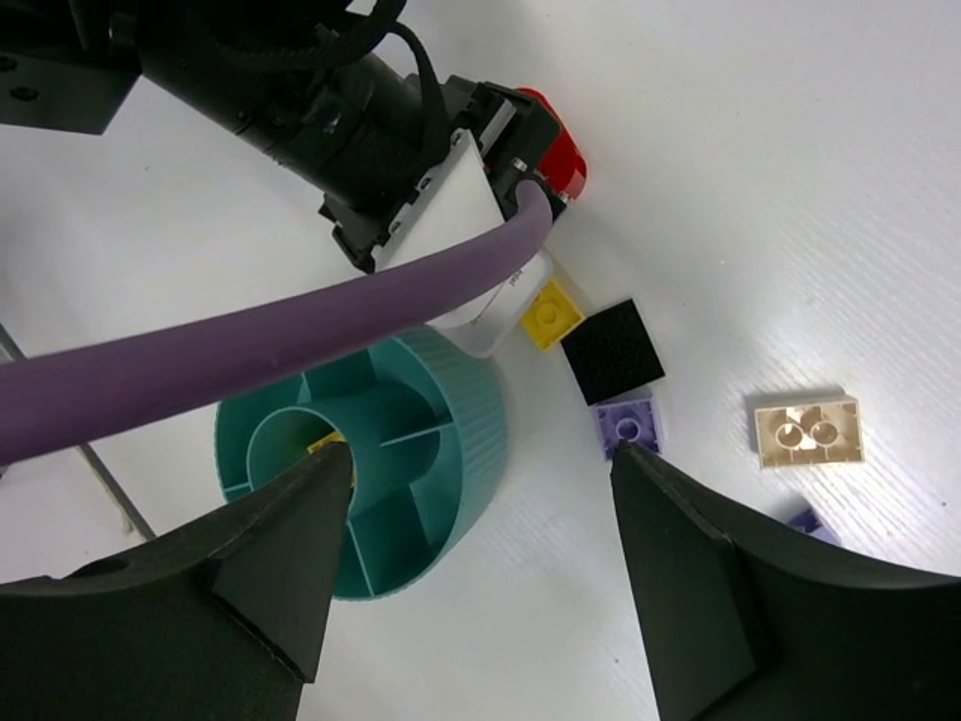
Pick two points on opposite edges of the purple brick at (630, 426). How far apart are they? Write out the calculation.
Actual size ≈ 3.0 cm
Edge pixels: (600, 432), (655, 423)
Size in the image = √((655 − 600)² + (432 − 423)²) = 56 px
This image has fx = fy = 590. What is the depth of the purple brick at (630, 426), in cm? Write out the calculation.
Distance = focal length × actual size ÷ size in the image = 590 × 3.0 ÷ 56 = 31.6 cm
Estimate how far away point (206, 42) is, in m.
0.18
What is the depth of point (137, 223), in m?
0.45
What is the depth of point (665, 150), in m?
0.32
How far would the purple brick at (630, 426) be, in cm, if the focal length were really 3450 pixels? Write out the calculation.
Distance = focal length × actual size ÷ size in the image = 3450 × 3.0 ÷ 56 = 184.8 cm
